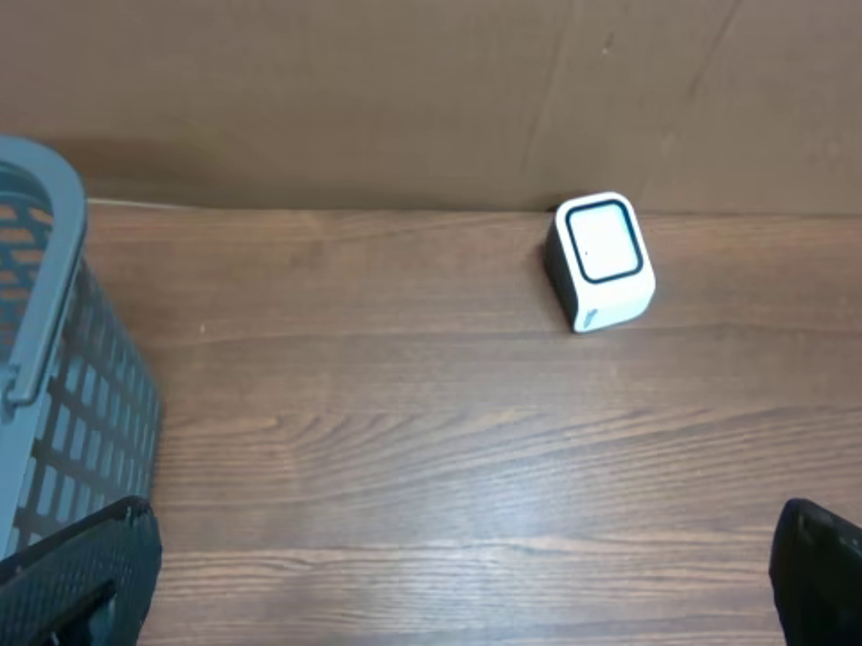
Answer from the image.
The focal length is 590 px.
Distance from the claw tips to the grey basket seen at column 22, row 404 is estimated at 0.301 meters.
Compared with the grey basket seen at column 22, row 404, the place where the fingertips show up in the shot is lower.
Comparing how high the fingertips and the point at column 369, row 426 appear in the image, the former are lower.
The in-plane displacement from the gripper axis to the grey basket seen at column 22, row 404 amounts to 0.225 meters left and 0.095 meters down.
